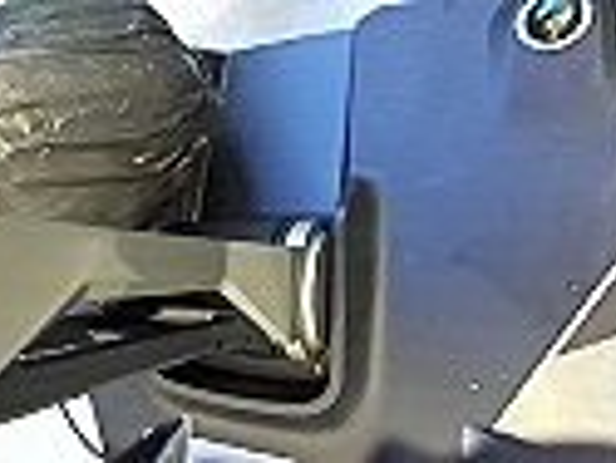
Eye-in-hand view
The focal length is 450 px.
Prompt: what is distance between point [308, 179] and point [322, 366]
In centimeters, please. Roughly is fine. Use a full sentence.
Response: Taking depth into account, point [308, 179] and point [322, 366] are 18 cm apart.

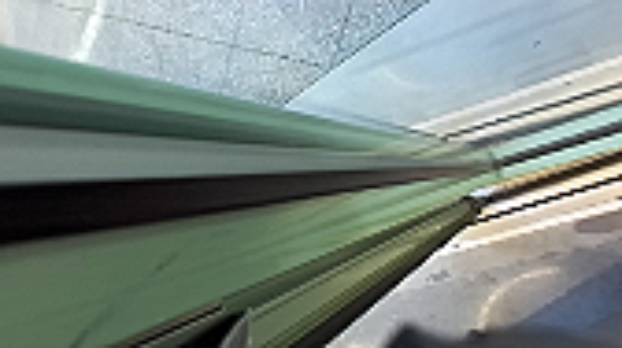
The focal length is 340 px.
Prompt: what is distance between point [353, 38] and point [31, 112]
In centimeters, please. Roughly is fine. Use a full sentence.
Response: Taking depth into account, point [353, 38] and point [31, 112] are 99 cm apart.

